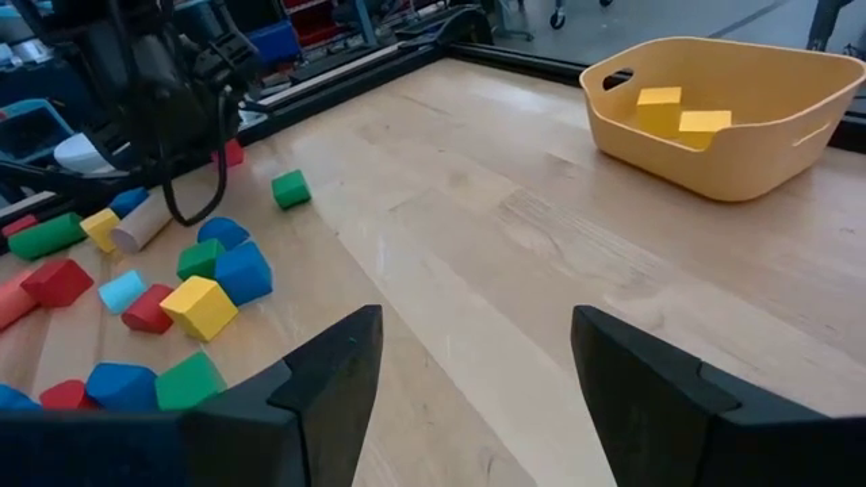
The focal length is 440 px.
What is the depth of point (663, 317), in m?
0.23
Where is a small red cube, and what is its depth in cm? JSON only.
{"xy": [64, 397], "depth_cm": 24.3}
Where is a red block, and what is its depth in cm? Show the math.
Position in the image: (58, 283)
Edge pixels: (42, 267), (73, 301)
Apparent size = sqrt((73 - 42)**2 + (301 - 267)**2) = 46 px
Real size ~ 3.8 cm
Depth = focal length * real size / apparent size = 440 * 3.8 / 46 = 36.3 cm
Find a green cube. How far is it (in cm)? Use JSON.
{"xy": [191, 380], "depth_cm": 24.2}
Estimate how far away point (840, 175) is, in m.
0.27
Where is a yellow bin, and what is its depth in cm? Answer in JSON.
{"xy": [786, 88], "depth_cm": 29.2}
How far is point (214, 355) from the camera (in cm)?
28.6
